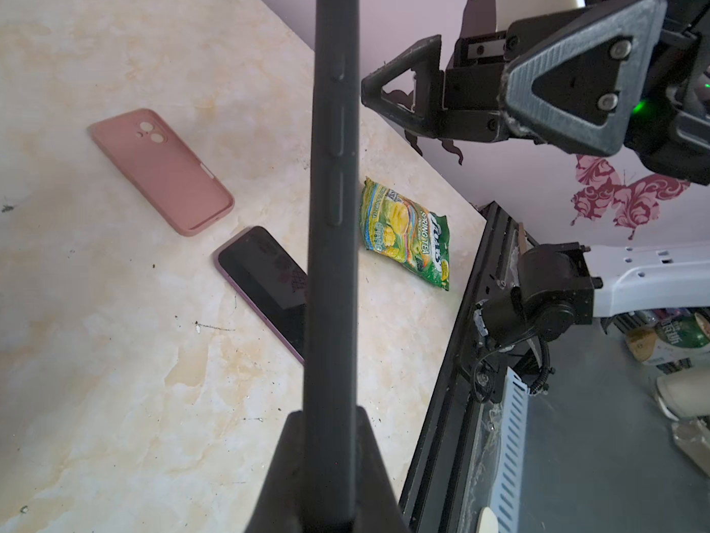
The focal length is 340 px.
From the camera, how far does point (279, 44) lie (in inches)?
23.10

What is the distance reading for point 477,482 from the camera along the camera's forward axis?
387 mm

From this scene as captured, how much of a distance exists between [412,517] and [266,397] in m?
0.17

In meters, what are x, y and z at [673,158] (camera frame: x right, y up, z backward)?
(0.223, 0.073, -0.259)

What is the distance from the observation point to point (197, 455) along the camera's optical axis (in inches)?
10.15

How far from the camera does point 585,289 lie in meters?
0.39

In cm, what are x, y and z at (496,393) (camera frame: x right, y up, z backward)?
(17.1, -14.3, -45.5)

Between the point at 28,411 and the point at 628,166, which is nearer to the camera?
the point at 28,411

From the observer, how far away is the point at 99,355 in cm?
24.7

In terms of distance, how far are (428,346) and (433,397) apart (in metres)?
0.06

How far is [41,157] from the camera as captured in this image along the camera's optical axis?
0.28 metres

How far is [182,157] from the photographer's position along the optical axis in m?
0.36

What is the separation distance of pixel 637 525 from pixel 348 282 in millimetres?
635

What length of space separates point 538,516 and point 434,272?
269 millimetres

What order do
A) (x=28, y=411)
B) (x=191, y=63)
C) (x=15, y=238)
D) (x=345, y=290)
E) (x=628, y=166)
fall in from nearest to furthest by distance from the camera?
(x=345, y=290) < (x=28, y=411) < (x=15, y=238) < (x=191, y=63) < (x=628, y=166)

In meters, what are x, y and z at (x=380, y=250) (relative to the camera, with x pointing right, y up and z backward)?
(0.030, 0.021, -0.439)

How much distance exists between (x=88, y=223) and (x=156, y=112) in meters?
0.16

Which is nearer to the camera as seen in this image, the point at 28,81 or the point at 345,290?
the point at 345,290

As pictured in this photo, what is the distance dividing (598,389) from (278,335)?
54.3cm

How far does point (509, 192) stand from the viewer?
719 mm

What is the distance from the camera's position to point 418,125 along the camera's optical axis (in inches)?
9.72

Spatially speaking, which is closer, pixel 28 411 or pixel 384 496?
pixel 384 496

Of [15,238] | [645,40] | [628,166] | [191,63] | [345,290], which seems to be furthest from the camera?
[628,166]
